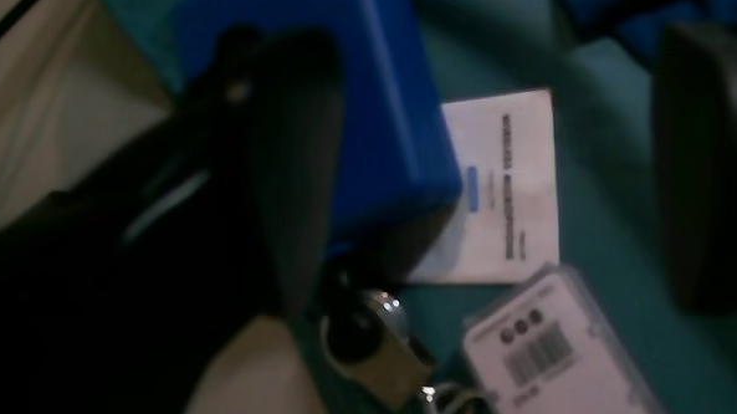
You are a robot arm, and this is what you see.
Distance from the barcode tag at column 581, row 413 to the surface at column 62, row 169? (Unit: inches) Leave out the unit.
12.9
Distance from the surface at column 597, row 256 to the surface at column 121, row 25? (Unit: inches) Leave out the unit.
10.6
Distance from the surface at column 369, row 164 to the surface at column 159, row 9? (Unit: inches) Leave out the unit.
7.0
Distance from the surface at column 648, row 173 to the surface at column 511, row 0? (Unit: inches) Leave out the unit.
3.5
Looking at this photo, is the barcode tag at column 581, row 413 farther from the camera than the surface at column 62, row 169? (Y/N)
N
From the camera's point of view, which is nearer: the surface at column 121, row 25 or the surface at column 369, row 164?
surface at column 369, row 164
In this image, which is closer: the surface at column 159, row 9 or the surface at column 597, row 256?
surface at column 597, row 256
